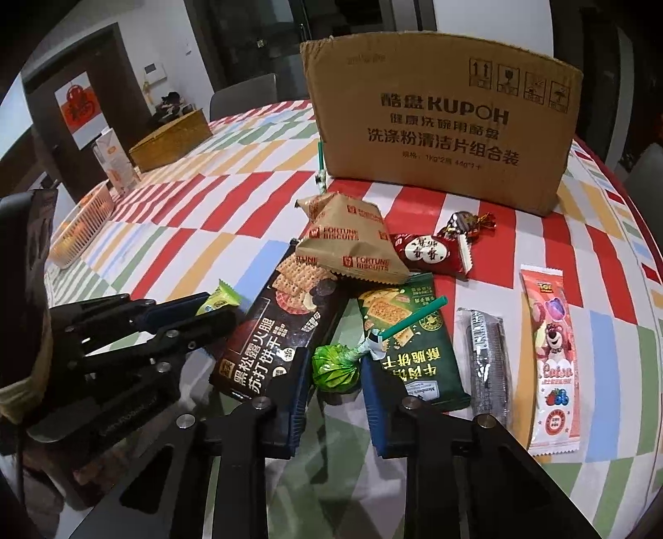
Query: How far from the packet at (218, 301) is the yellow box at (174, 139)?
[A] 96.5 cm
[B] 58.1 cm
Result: B
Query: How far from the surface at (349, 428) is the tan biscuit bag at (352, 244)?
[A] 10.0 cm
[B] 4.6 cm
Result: A
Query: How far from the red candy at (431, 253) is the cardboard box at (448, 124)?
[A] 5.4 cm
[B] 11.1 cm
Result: B
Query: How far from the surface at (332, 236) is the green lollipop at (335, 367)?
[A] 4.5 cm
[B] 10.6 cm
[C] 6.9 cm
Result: C
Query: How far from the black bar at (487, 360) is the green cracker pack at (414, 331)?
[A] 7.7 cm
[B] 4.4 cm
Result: B
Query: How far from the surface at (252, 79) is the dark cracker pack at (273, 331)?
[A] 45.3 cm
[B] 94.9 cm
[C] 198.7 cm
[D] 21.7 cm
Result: B
